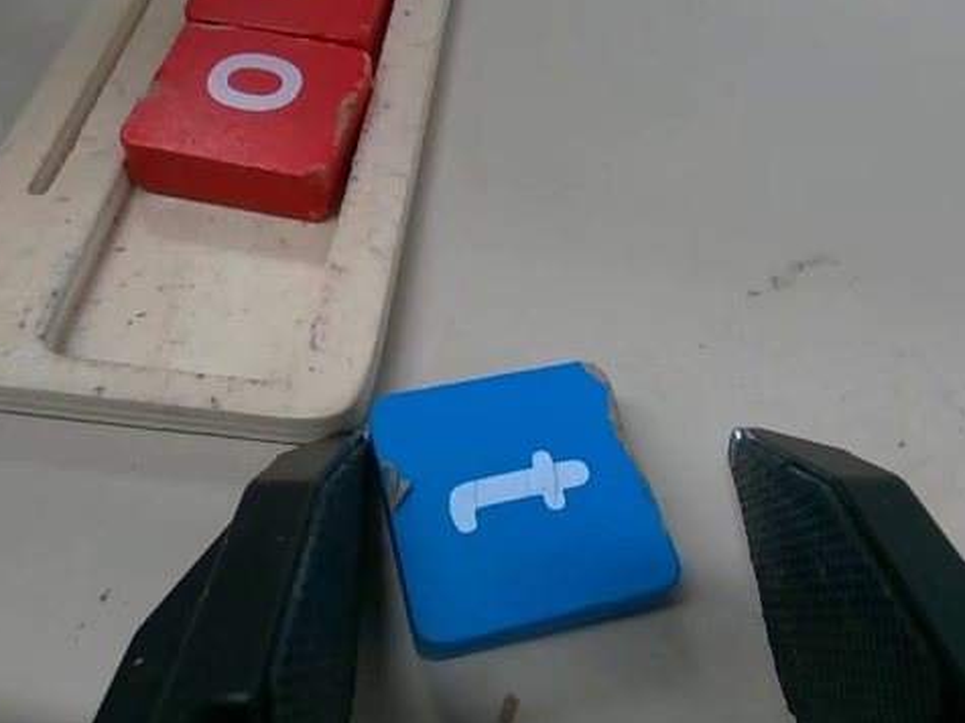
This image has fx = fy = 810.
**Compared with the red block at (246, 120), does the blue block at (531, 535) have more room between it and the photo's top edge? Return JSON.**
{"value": "yes"}

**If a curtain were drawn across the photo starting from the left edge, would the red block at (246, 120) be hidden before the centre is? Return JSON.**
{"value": "yes"}

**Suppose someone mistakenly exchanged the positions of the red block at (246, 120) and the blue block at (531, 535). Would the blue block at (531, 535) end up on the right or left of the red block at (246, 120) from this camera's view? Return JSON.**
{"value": "left"}

